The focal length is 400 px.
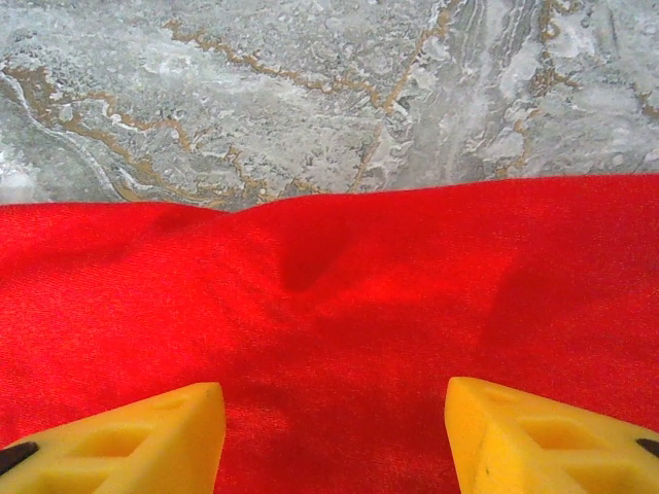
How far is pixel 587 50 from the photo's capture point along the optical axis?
10.9 cm

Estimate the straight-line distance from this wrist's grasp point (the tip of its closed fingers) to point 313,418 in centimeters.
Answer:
1.4

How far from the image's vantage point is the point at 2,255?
0.11 meters

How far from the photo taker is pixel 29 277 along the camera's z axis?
11.3 centimetres

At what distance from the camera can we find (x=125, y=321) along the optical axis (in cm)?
10.9

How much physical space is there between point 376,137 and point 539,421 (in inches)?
3.10

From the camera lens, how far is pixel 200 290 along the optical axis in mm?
106

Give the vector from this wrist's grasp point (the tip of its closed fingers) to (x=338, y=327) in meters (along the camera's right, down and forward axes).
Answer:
(0.001, -0.015, 0.010)

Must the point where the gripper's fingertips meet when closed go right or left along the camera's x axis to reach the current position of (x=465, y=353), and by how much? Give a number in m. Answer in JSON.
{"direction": "right", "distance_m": 0.032}

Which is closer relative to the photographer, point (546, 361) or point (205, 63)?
point (546, 361)

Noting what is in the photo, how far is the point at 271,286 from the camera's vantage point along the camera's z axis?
0.340ft

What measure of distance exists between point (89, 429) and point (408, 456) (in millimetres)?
71

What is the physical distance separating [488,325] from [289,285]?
0.05 m

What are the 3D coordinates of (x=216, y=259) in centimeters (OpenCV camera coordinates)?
(-3.0, 0.3, 10.5)

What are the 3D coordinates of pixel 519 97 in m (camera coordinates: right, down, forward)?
(0.052, -0.041, 0.109)

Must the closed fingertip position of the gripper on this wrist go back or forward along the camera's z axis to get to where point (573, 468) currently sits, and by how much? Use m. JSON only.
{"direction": "back", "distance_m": 0.036}

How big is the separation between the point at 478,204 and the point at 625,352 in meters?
0.05

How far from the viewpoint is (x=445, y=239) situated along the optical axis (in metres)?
0.10

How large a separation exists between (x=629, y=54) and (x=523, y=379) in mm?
91

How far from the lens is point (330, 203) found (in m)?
0.10

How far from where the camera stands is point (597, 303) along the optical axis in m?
0.10

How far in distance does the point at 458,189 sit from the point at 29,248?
0.12 m

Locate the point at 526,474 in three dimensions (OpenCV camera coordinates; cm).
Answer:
(2.8, 3.3, 5.8)
